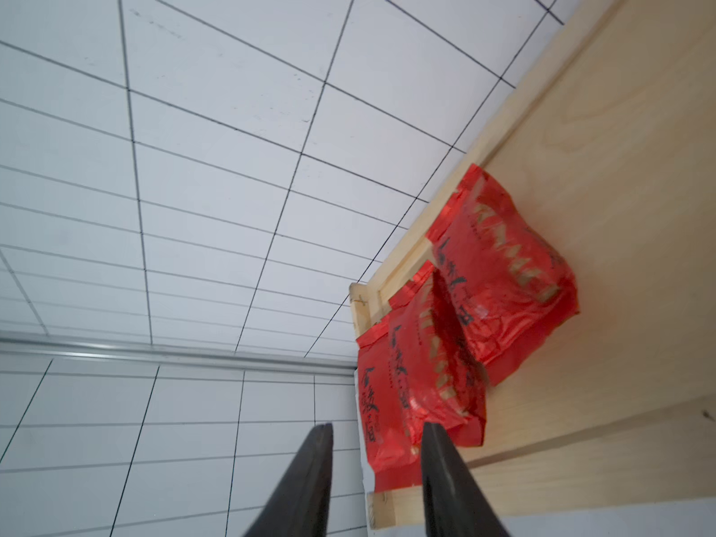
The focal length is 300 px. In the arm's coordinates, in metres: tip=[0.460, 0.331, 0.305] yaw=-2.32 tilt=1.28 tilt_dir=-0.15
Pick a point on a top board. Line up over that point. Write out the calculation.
Top board: at (655, 185)
Where the gripper would land: (543, 437)
Gap right in the image ≈ 0.067 m
Gap up in the image ≈ 0.078 m
Image right, in the arm's axes = (cos(yaw), sin(yaw)) = (cos(-2.32), sin(-2.32)) = (-0.681, -0.732)
Image up, in the arm's axes = (-sin(yaw), cos(yaw)) = (0.732, -0.681)
Move = gap right × image right + gap up × image up = 0.067 × (-0.681, -0.732) + 0.078 × (0.732, -0.681) = (0.011, -0.102) m
Target = tip + move = (0.460, 0.331) + (0.011, -0.102) = (0.471, 0.229) m
Distance to move = √(0.011² + (-0.102)²) = 0.103 m
Lined up already (within 0.02 m)? 0.103 ≥ 0.02, so no
